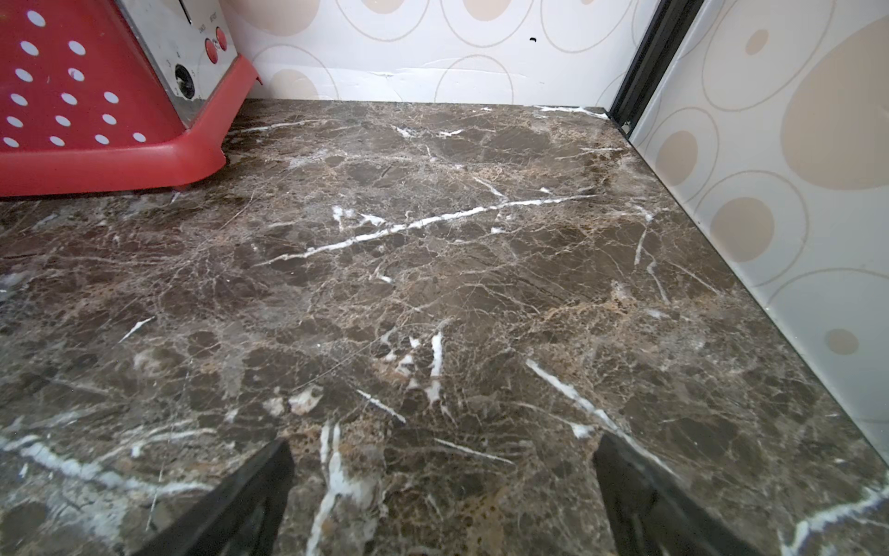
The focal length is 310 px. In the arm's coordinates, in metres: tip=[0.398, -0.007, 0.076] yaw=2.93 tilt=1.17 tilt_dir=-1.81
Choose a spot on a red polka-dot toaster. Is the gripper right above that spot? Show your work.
Red polka-dot toaster: pixel (128, 78)
Going straight down, the gripper lands at: (436, 488)
Gap right in the image ≈ -0.194 m
Gap up in the image ≈ 0.177 m
Image right, in the arm's axes = (cos(yaw), sin(yaw)) = (cos(2.93), sin(2.93)) = (-0.978, 0.210)
Image up, in the arm's axes = (-sin(yaw), cos(yaw)) = (-0.210, -0.978)
Move = gap right · image right + gap up · image up = -0.194 · (-0.978, 0.210) + 0.177 · (-0.210, -0.978) = (0.153, -0.214) m
Goal = tip + move = (0.398, -0.007) + (0.153, -0.214) = (0.551, -0.221) m
Length of the move = √(0.153² + (-0.214)²) = 0.263 m
Lined up (within 0.02 m)? 0.263 ≥ 0.02, so no
